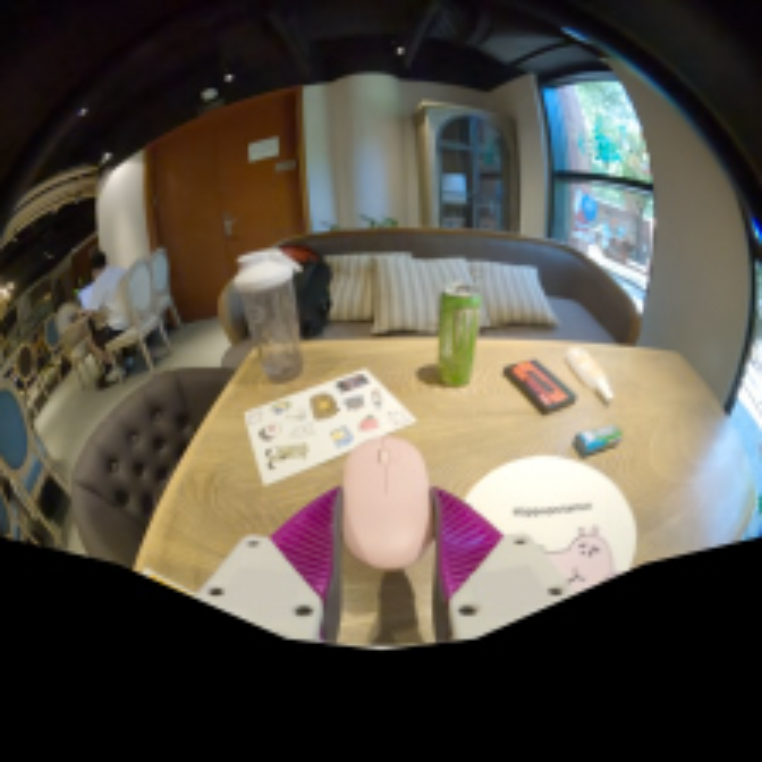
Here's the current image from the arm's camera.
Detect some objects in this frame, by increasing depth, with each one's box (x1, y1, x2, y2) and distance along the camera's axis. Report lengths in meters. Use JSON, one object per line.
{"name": "round white hippopotamus mat", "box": [466, 456, 636, 592], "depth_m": 0.248}
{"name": "blue battery", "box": [572, 425, 623, 456], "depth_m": 0.317}
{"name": "clear plastic bottle", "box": [235, 248, 303, 381], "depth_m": 0.387}
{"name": "green beverage can", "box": [439, 282, 483, 388], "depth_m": 0.389}
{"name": "white sticker sheet", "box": [245, 371, 415, 486], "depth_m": 0.394}
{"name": "white glue bottle", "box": [565, 347, 612, 405], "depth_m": 0.477}
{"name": "striped pillow", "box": [469, 262, 558, 327], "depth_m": 1.154}
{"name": "striped pillow", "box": [371, 259, 473, 333], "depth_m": 1.169}
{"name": "black backpack", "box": [293, 259, 333, 337], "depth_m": 1.267}
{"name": "striped pillow", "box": [323, 252, 378, 323], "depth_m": 1.309}
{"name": "white chair", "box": [105, 259, 170, 374], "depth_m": 1.850}
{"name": "white chair", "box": [150, 248, 184, 327], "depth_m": 2.183}

